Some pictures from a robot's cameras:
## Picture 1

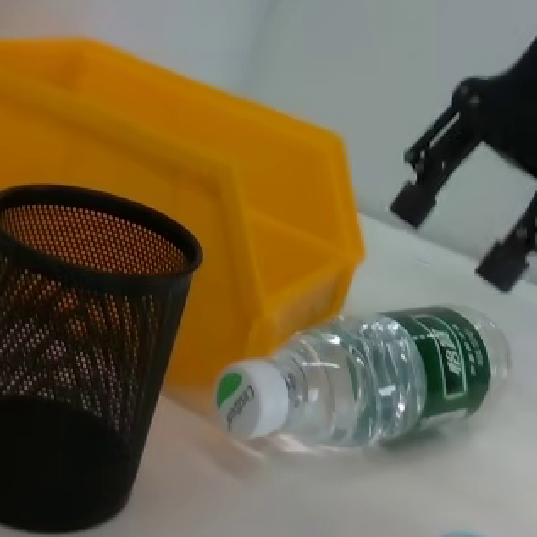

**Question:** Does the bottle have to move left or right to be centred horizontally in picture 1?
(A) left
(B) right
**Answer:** (A)

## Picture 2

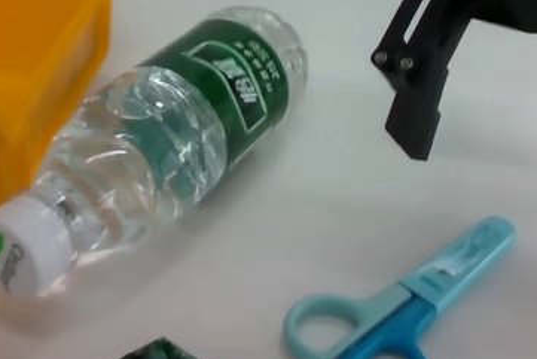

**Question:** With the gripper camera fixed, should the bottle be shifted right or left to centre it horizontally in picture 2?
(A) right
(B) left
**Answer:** (A)

